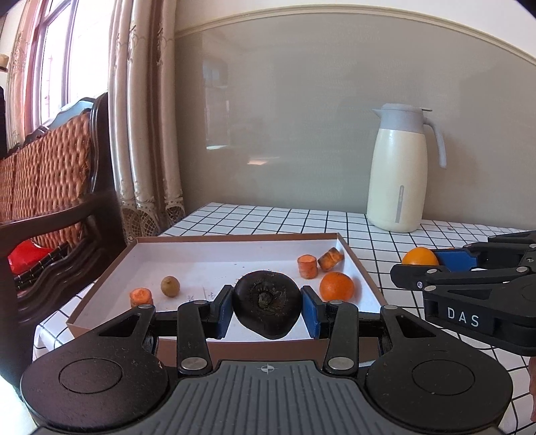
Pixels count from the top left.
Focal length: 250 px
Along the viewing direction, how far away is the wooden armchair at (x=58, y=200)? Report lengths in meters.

0.67 m

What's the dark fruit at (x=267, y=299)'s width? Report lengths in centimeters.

4 cm

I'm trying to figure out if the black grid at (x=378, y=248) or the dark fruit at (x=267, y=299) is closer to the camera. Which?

the dark fruit

